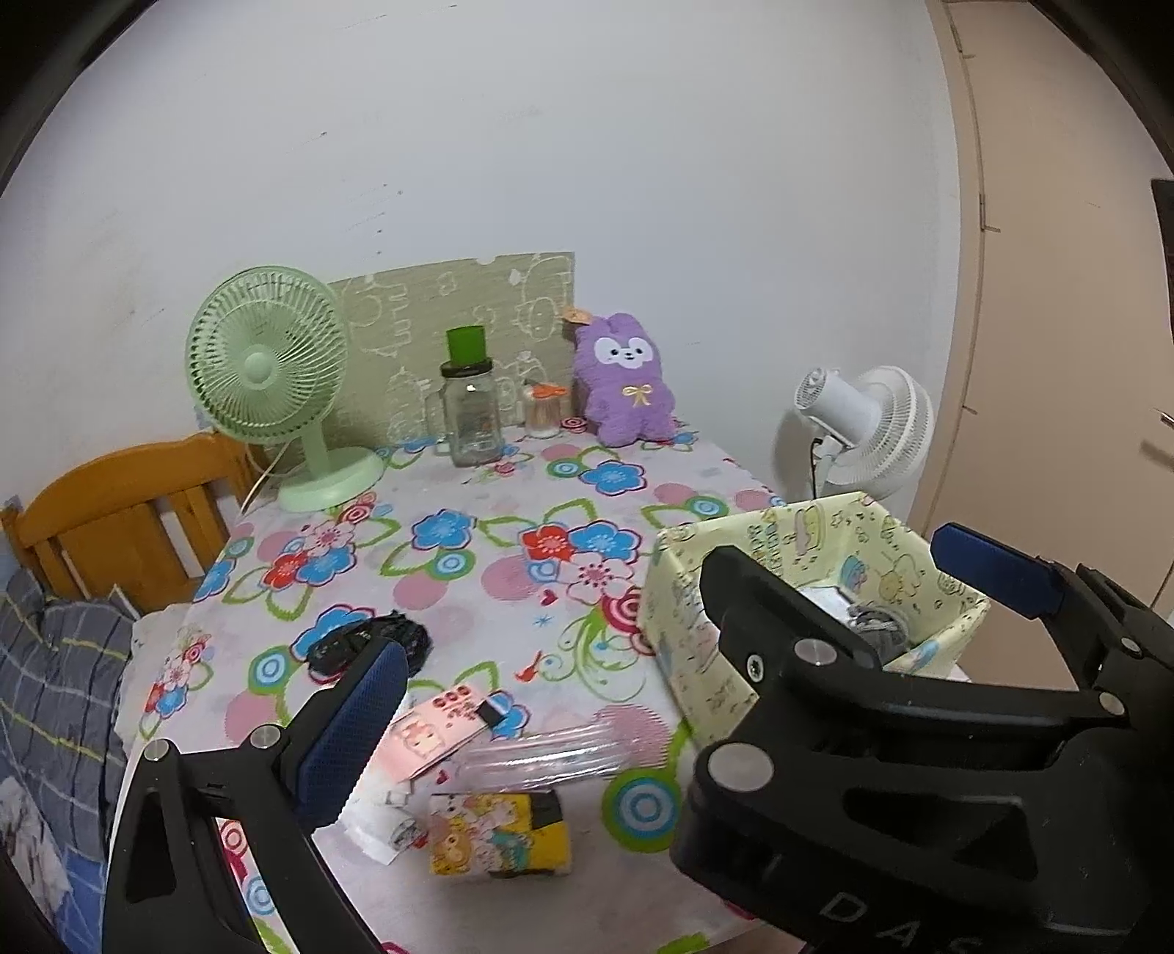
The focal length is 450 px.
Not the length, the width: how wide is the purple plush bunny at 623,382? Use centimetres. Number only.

11.4

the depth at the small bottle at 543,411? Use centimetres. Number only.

65.8

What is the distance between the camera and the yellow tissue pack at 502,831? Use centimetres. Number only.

18.7

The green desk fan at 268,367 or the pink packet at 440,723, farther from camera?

green desk fan

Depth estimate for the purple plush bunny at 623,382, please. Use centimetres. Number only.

62.5

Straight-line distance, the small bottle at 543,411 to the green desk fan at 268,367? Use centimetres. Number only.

39.5

